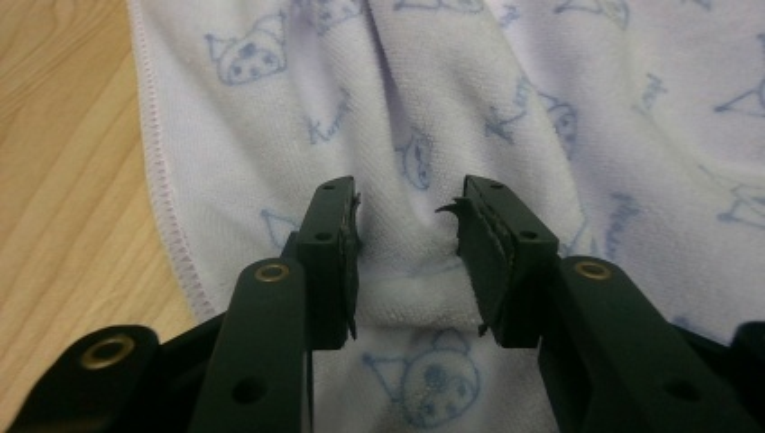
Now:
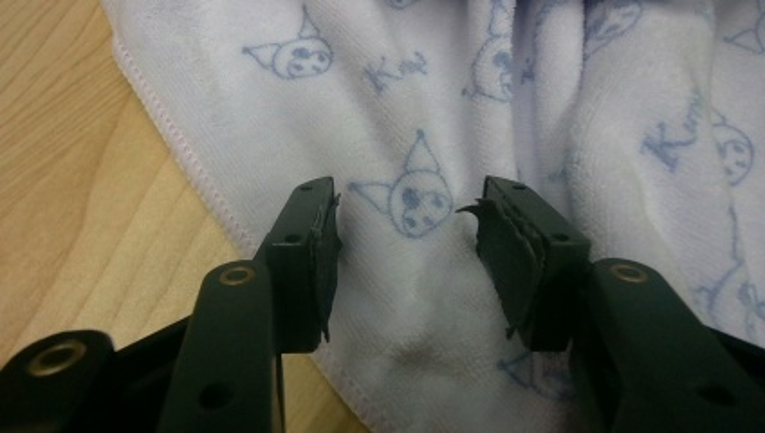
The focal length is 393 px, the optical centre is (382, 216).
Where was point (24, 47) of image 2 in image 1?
out of view
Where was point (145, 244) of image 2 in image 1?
[31, 246]
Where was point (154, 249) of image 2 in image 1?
[40, 250]
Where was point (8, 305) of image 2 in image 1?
out of view
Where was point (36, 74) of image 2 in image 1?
out of view
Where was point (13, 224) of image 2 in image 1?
out of view
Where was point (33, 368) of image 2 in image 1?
on the gripper
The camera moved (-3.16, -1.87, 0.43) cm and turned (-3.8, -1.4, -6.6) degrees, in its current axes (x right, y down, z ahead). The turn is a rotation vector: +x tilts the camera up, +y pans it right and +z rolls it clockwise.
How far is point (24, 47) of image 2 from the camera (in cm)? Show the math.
Match in image 1: out of view, so can't triangulate
Depth ≈ 13.2 cm
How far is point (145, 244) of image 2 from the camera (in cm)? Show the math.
Match in image 1: (31, 246)
Lens distortion: small
Without the rotation = (31, 246) rotated by (3.8, 1.4, 6.6) degrees = (48, 180)
Disparity in x = 48 − 145 = -97 px
Pixels from centre = 48 − 382 = -334 px
Depth = (focal length × move right − pixels from centre × move ahead) / disparity = (393 × (-3.16) − (-334) × 0.43) / (-97) = (-1241.88 − (-143.62)) / (-97) = -1098.26 / (-97) = 11.3 cm
